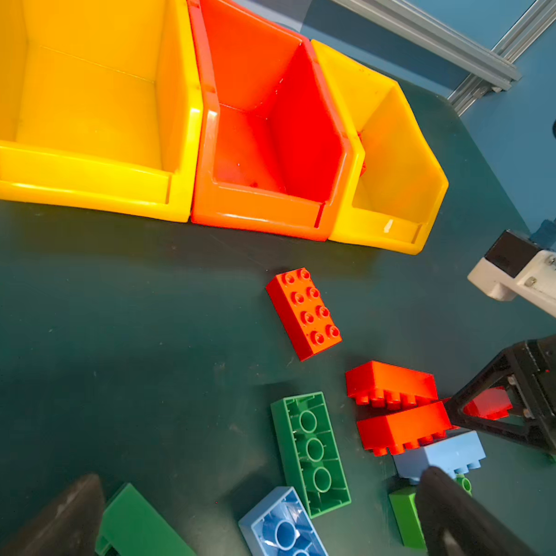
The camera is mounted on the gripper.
If the aim is to nudge the green lego located at x=306, y=443 so it ends up nearer the blue brick located at x=455, y=454, should the gripper contact the green lego located at x=306, y=443 on its left or right side from the camera's perspective?
left
Sweeping your eyes across this photo in one direction, from which side, left or right, should you start so that the blue brick located at x=455, y=454 is seen before the red lego located at x=310, y=327?
right
In a coordinate system for this image where y increases upward, would the blue brick located at x=455, y=454 get a lower y value than the red lego located at x=310, y=327?
yes
